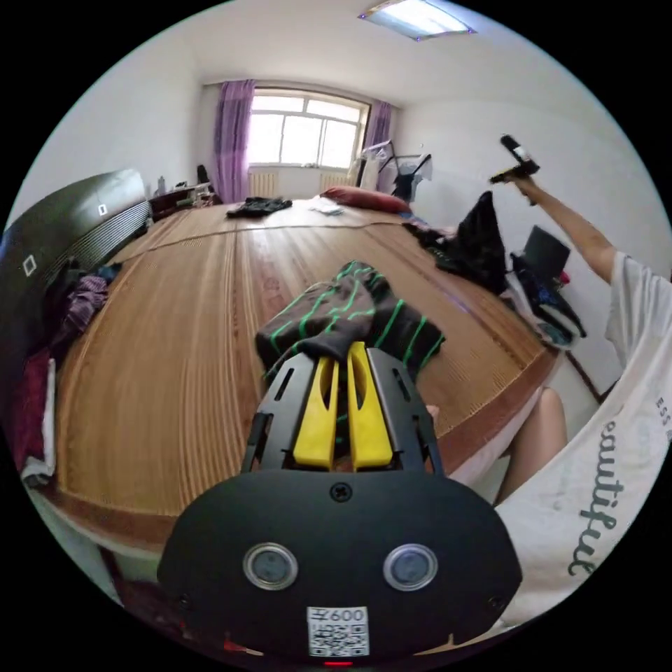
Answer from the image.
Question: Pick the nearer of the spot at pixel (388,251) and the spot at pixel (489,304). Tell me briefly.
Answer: Closer: the spot at pixel (489,304)

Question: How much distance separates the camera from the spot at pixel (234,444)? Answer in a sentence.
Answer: I'd estimate 30.1 cm.

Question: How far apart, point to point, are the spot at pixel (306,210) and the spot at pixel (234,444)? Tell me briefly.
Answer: ~176.7 cm

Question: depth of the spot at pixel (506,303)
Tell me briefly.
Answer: About 77.4 cm from the camera.

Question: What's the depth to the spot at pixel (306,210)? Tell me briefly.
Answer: Estimated at 147.1 cm.

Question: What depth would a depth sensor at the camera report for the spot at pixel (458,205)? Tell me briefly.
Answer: 279.9 cm.

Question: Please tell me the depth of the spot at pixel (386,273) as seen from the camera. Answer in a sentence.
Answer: That's 79.5 cm.

